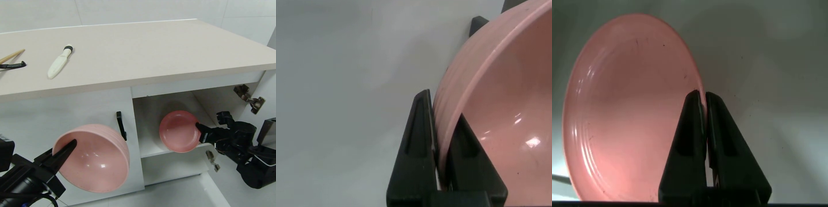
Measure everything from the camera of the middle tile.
Between the tilted pink bowl at column 529, row 111 and the surface at column 506, row 77, the distance is 3.8 cm.
Between the surface at column 544, row 46 and the surface at column 548, row 100, the distance is 4.4 cm.
Between the surface at column 514, row 95 and the surface at column 537, row 74, the distance is 2.2 cm.
